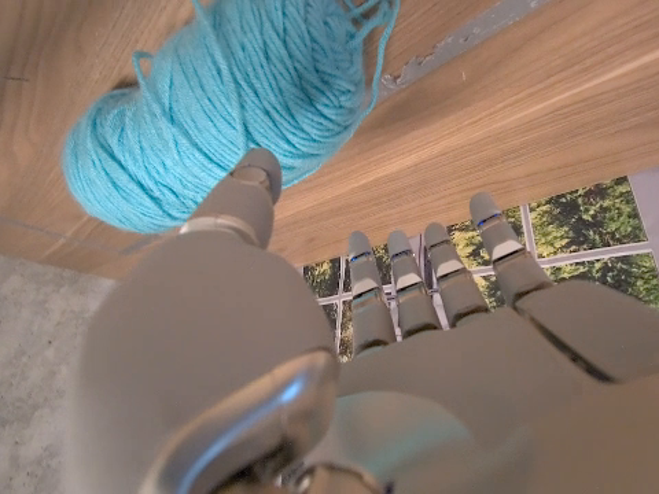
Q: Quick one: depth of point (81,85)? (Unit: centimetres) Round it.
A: 30 centimeters
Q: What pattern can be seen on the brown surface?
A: Wood grain streaks
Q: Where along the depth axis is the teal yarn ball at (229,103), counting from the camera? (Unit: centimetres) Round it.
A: 18 centimeters
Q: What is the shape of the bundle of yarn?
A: A rounded oblong
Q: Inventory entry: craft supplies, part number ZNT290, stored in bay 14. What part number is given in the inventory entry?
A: ZNT290
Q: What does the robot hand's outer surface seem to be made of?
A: It seems to be made of smooth grey plastic or metal.
